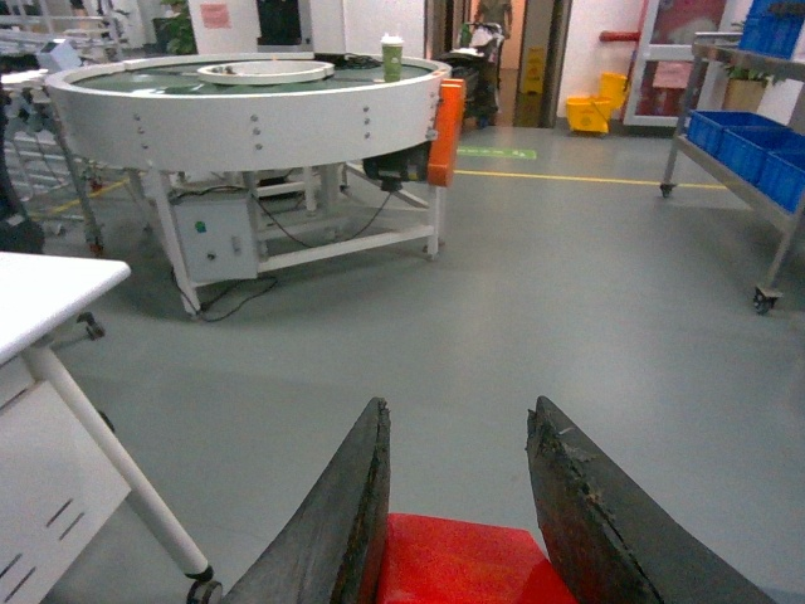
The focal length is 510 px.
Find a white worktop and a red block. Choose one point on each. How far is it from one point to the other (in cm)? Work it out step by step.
White worktop: pixel (44, 296), depth ~ 66.4 cm
Red block: pixel (459, 570), depth ~ 7.9 cm
Gap in the image plane ~ 49.2 cm
Depth gap = 66.4 - 7.9 = 58.5 cm
Distance = sqrt(gap in the image plane**2 + depth gap**2) = sqrt(49.2**2 + 58.5**2) = 76.4 cm
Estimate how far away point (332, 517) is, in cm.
6.8
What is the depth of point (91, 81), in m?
2.081
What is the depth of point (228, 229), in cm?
185.3
